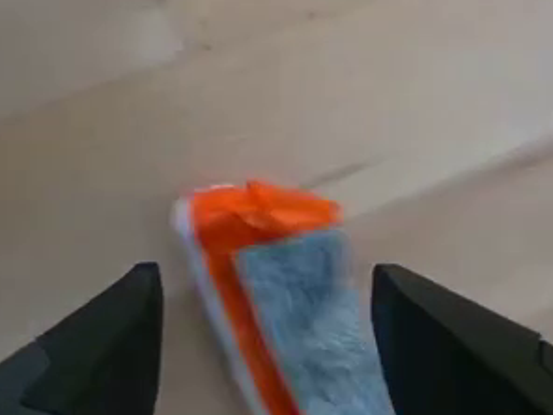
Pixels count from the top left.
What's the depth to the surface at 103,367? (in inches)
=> 2.7 in
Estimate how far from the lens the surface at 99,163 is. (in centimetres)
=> 11.5 cm
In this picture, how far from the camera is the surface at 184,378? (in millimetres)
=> 134 mm
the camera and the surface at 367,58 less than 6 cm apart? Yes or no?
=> no
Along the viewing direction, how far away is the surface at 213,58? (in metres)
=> 0.117 m
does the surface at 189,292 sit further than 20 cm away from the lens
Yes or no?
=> no
